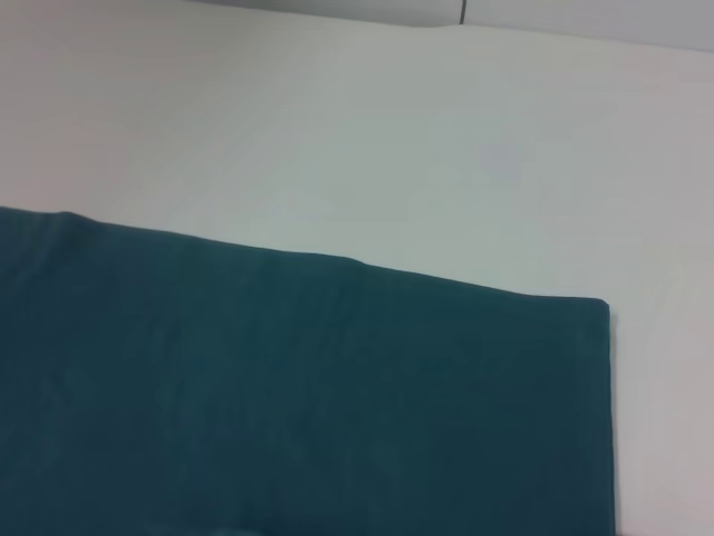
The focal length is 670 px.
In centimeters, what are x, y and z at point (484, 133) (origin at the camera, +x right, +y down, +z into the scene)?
(10.6, -12.1, 59.3)

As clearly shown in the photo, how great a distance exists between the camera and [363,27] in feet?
2.53

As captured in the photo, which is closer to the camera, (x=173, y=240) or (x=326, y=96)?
(x=173, y=240)

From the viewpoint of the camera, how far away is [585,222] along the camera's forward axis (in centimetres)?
49.5

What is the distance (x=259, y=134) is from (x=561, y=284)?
0.922 feet

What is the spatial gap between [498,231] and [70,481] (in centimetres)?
31.1

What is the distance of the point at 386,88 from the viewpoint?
2.138 feet

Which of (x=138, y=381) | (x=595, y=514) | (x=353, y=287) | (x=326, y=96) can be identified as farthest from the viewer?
(x=326, y=96)

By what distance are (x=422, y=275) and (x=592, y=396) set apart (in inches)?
5.06

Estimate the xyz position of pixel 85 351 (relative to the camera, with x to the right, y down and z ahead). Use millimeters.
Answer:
(-152, 44, 373)

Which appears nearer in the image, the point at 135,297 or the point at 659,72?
the point at 135,297

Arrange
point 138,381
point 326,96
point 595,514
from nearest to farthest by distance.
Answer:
1. point 595,514
2. point 138,381
3. point 326,96

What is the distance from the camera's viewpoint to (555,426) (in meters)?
0.35

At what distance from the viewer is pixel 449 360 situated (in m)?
0.38

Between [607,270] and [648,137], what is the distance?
0.691 ft

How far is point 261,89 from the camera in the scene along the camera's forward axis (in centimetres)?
63.4

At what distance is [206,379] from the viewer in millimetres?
362

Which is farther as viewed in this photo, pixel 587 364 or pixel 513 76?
pixel 513 76

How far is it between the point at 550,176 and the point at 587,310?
161mm

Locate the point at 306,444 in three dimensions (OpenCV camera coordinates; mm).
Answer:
(-28, 85, 333)

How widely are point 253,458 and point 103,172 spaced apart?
0.29 metres

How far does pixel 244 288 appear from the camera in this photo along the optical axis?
0.42 metres

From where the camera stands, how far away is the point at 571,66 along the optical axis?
2.352 feet
